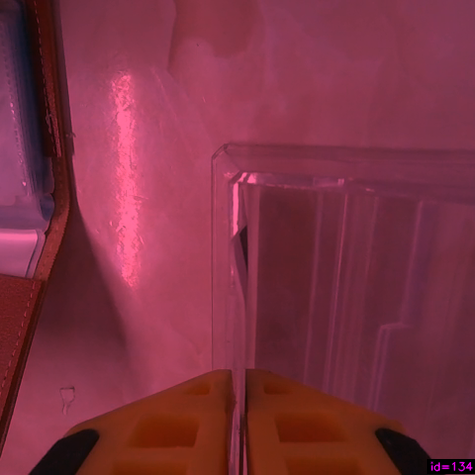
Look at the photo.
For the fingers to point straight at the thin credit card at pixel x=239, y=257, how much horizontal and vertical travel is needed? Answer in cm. To face the thin credit card at pixel x=239, y=257 head-on, the hand should translate 0.1 cm right and 1.3 cm up.
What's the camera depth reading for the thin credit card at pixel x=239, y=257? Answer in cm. In this image, the depth of the thin credit card at pixel x=239, y=257 is roughly 12.6 cm.
